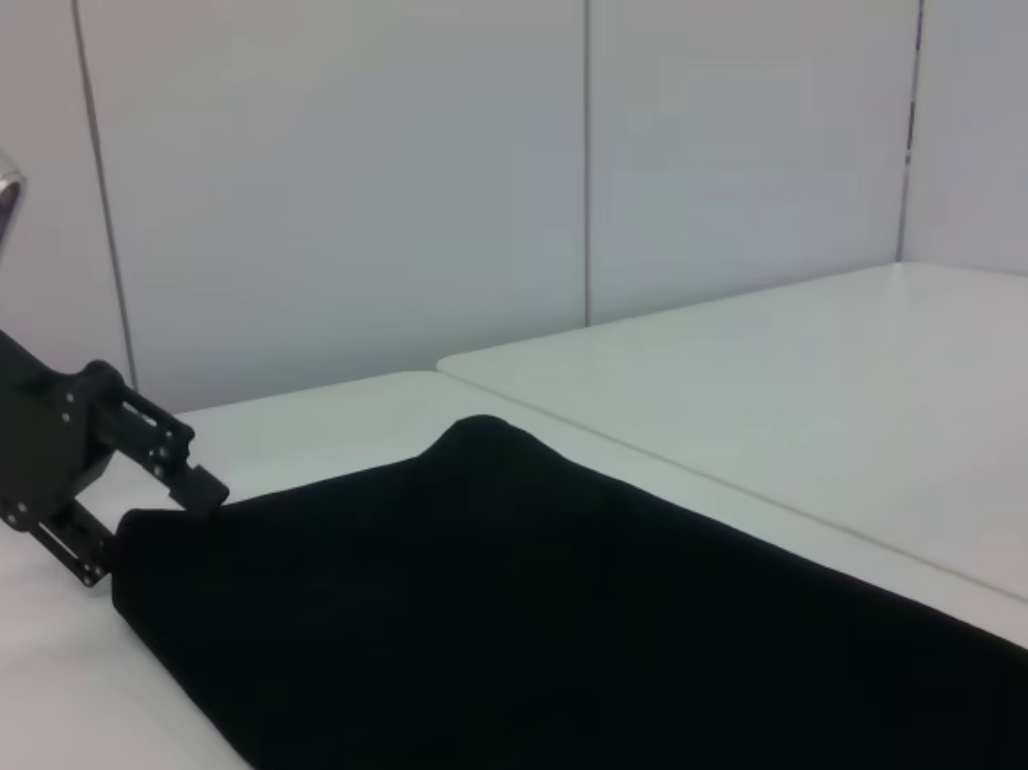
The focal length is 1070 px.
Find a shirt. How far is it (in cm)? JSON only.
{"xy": [602, 660], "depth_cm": 42.5}
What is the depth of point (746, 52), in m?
0.978
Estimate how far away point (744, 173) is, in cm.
102.1
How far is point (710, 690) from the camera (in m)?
0.401
